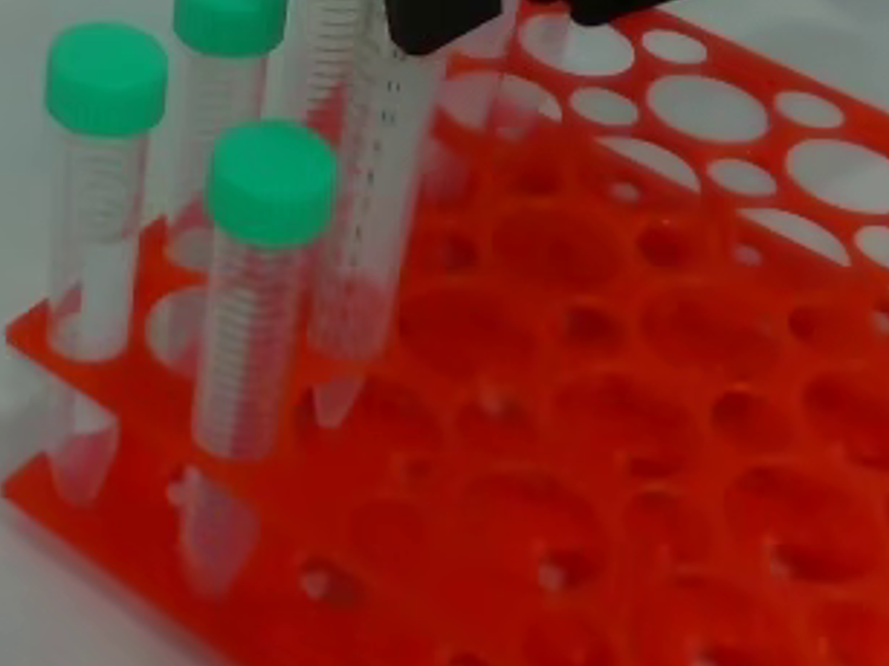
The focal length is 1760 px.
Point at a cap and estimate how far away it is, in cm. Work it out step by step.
Pixel: (108, 68)
Endpoints: (47, 81), (166, 81)
Apparent span = 166 − 47 = 119 px
Actual span ≈ 2.0 cm
Depth = focal length × actual span / apparent span = 1760 × 2.0 / 119 = 29.6 cm
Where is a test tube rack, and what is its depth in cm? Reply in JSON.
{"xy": [745, 357], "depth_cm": 37.3}
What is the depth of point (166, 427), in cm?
32.1
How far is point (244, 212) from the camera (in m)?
0.278
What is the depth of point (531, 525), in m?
0.342
